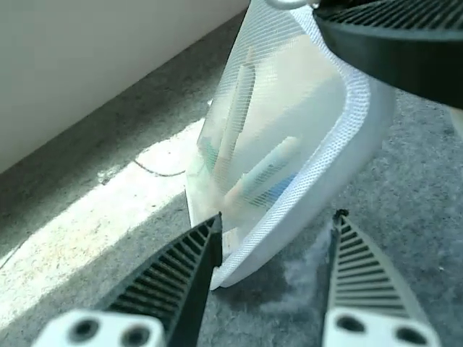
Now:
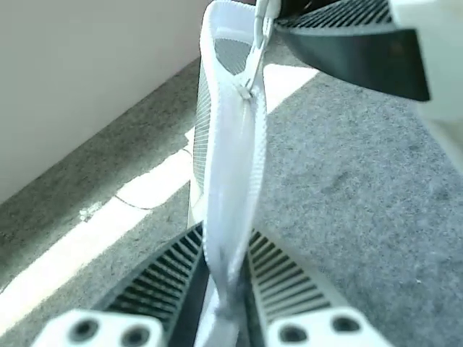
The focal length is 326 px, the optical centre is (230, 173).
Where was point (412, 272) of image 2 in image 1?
[435, 258]
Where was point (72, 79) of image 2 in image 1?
[95, 37]
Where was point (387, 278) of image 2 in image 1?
[408, 263]
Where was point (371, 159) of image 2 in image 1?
[402, 140]
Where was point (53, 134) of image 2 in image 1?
[74, 93]
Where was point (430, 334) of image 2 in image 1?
[447, 320]
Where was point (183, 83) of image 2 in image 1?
[208, 49]
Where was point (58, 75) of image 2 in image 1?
[81, 32]
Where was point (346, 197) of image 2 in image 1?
[372, 178]
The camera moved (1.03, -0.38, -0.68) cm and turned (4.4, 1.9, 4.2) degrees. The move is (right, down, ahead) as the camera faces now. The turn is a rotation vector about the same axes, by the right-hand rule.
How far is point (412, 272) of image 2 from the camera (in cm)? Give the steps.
Match in image 1: (435, 258)
Lens distortion: small
Without the rotation = (435, 258) rotated by (-4.4, -1.9, -4.2) degrees = (431, 268)
Parallax in x = 431 - 412 = 19 px
Pixels from centre = 431 - 230 = 201 px
Depth = (focal length * move right - pixels from centre * move ahead) / parallax = (326 * 1.03 - 201 * (-0.68)) / 19 = (335.78 - (-136.68)) / 19 = 472.46 / 19 = 24.9 cm
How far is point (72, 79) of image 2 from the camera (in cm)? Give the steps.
Match in image 1: (95, 37)
Lens distortion: small
Without the rotation = (95, 37) rotated by (-4.4, -1.9, -4.2) degrees = (77, 74)
Parallax in x = 77 - 72 = 5 px, too small to triangulate
Estimated depth ≈ 42.7 cm
